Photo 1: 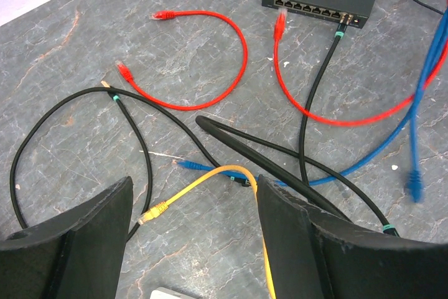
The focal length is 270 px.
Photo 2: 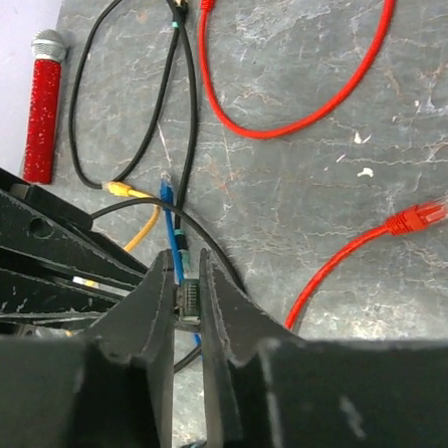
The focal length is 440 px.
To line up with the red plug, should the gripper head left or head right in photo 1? left
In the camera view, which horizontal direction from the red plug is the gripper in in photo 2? left
